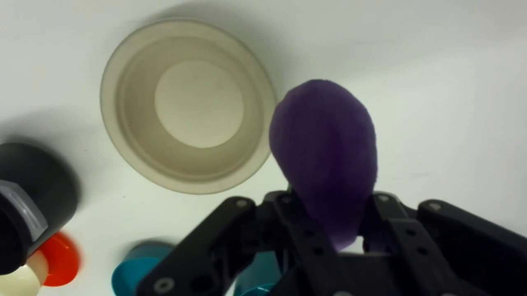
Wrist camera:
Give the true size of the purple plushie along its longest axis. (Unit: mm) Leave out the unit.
60
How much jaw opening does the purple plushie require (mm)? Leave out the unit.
42
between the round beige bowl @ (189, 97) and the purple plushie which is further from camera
round beige bowl
